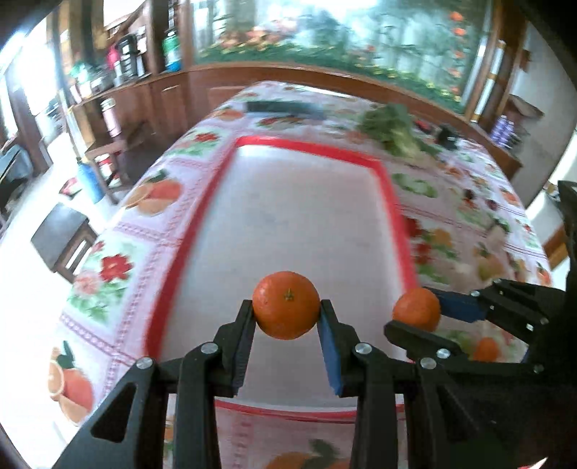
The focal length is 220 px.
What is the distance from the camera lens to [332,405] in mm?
134

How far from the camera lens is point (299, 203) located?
246 millimetres

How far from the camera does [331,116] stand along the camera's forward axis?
414mm

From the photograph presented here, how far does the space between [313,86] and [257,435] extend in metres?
1.349

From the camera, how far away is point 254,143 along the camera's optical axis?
0.917 feet

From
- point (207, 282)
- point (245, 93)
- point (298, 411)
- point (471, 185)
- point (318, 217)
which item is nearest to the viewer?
point (298, 411)

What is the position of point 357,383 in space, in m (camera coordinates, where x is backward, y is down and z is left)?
(-0.065, 0.048, -0.026)

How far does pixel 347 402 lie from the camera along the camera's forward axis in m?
0.136

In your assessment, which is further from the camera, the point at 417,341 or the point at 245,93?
the point at 245,93

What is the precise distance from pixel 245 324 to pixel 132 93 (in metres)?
1.511

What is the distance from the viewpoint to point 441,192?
0.984ft

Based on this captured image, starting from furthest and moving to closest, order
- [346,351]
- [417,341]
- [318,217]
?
[318,217]
[417,341]
[346,351]

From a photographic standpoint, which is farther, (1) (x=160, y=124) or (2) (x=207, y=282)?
(1) (x=160, y=124)

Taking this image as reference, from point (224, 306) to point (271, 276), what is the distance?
7.8 cm

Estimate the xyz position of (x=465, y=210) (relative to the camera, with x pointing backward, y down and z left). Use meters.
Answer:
(-0.287, -0.067, -0.313)

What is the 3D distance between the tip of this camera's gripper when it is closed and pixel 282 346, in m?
0.049

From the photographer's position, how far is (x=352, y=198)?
0.261 meters

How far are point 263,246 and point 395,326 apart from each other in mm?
136

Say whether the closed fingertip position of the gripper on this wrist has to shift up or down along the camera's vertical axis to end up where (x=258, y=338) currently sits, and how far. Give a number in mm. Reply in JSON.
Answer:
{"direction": "down", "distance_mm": 35}

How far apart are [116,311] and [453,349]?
0.252 metres

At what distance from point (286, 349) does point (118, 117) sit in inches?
65.49

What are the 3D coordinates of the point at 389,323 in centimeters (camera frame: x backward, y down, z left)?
(-12.6, 4.8, -6.7)

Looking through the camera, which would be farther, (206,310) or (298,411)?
(206,310)

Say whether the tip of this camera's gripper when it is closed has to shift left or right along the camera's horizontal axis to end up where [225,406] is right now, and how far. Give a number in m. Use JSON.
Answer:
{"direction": "left", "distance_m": 0.038}

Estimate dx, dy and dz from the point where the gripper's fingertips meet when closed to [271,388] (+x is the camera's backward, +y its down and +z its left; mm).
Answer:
(-10, 68, 10)

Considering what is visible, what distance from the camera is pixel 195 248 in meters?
0.195

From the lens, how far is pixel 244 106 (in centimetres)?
39.3
